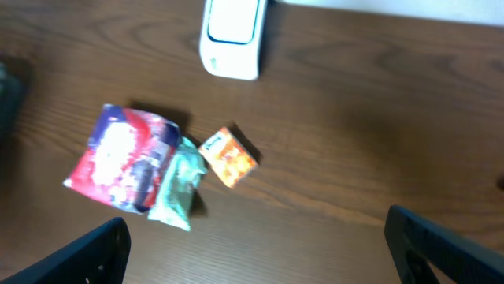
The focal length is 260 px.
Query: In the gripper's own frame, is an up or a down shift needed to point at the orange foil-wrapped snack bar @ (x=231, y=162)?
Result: down
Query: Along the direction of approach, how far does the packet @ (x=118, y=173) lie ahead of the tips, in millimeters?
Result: 214 mm
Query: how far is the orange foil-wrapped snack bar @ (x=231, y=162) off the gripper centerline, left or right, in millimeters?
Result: left 26 mm
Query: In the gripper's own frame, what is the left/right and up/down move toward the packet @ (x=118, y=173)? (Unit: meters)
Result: left 0.174 m, down 0.108 m
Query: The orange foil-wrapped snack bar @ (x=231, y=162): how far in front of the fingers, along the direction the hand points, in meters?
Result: 0.242 m
